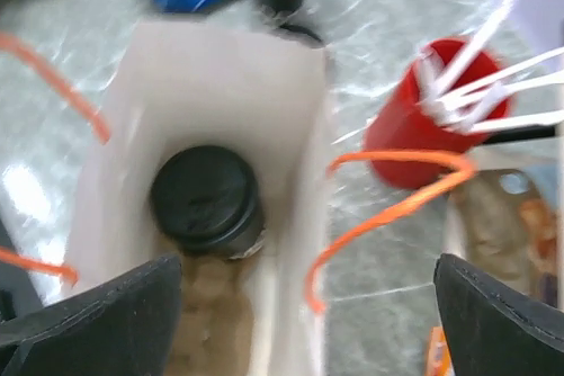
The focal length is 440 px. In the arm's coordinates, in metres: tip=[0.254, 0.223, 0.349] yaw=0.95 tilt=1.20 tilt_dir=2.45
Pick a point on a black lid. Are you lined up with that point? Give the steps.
Black lid: pixel (205, 189)
Spot straight below the gripper: (265, 321)
Error right in the image ≈ -0.057 m
Error up in the image ≈ 0.093 m
Image right, in the arm's axes = (cos(yaw), sin(yaw)) = (cos(0.95), sin(0.95)) = (0.582, 0.813)
Image up, in the arm's axes = (-sin(yaw), cos(yaw)) = (-0.813, 0.582)
Move = error right × image right + error up × image up = -0.057 × (0.582, 0.813) + 0.093 × (-0.813, 0.582) = (-0.109, 0.008) m
Target = tip + move = (0.254, 0.223) + (-0.109, 0.008) = (0.145, 0.231) m
Length of the move = √((-0.109)² + 0.008²) = 0.109 m
Lined up (within 0.02 m)? 0.109 ≥ 0.02, so no
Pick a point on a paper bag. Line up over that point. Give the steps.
Paper bag: pixel (195, 84)
Spot straight below the gripper: (265, 321)
Error right in the image ≈ -0.061 m
Error up in the image ≈ 0.136 m
Image right, in the arm's axes = (cos(yaw), sin(yaw)) = (cos(0.95), sin(0.95)) = (0.582, 0.813)
Image up, in the arm's axes = (-sin(yaw), cos(yaw)) = (-0.813, 0.582)
Move = error right × image right + error up × image up = -0.061 × (0.582, 0.813) + 0.136 × (-0.813, 0.582) = (-0.146, 0.030) m
Target = tip + move = (0.254, 0.223) + (-0.146, 0.030) = (0.108, 0.253) m
Length of the move = √((-0.146)² + 0.030²) = 0.149 m
Lined up to begin with (within 0.02 m)? 0.149 ≥ 0.02, so no
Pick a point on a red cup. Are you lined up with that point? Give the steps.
Red cup: pixel (400, 127)
Spot straight below the gripper: (265, 321)
Error right in the image ≈ 0.122 m
Error up in the image ≈ 0.184 m
Image right, in the arm's axes = (cos(yaw), sin(yaw)) = (cos(0.95), sin(0.95)) = (0.582, 0.813)
Image up, in the arm's axes = (-sin(yaw), cos(yaw)) = (-0.813, 0.582)
Move = error right × image right + error up × image up = 0.122 × (0.582, 0.813) + 0.184 × (-0.813, 0.582) = (-0.079, 0.206) m
Target = tip + move = (0.254, 0.223) + (-0.079, 0.206) = (0.175, 0.429) m
Length of the move = √((-0.079)² + 0.206²) = 0.221 m
Lined up (within 0.02 m)? 0.221 ≥ 0.02, so no
